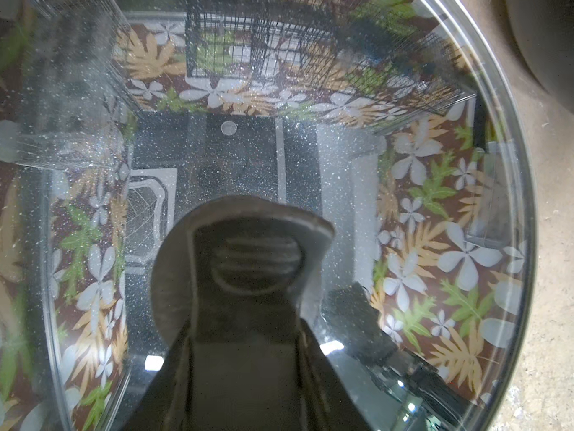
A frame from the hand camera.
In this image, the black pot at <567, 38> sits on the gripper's right.
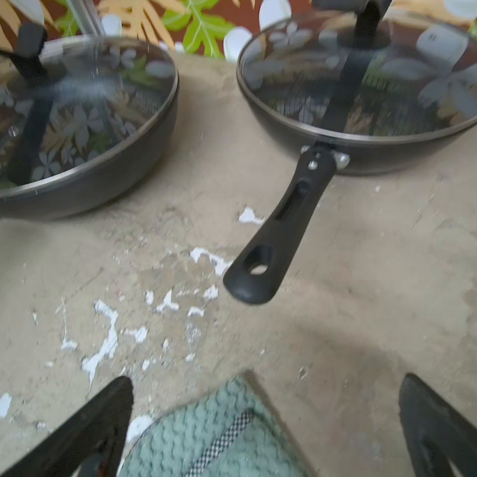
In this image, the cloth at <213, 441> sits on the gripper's left.
